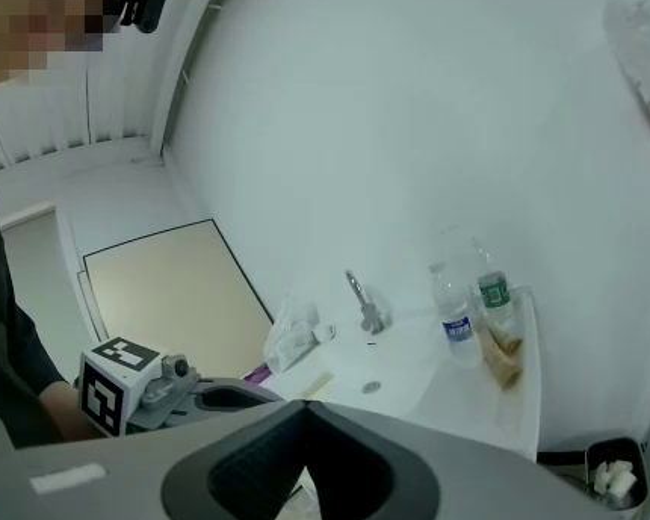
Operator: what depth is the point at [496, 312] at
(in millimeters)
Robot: 461 millimeters
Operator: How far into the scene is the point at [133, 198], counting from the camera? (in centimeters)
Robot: 159.0 centimeters
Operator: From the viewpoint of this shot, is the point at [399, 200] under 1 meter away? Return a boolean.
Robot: True
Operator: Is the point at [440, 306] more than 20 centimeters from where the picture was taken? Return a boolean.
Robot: True
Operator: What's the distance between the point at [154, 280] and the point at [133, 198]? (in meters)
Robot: 0.975 meters
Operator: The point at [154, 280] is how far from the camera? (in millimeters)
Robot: 1188 millimeters
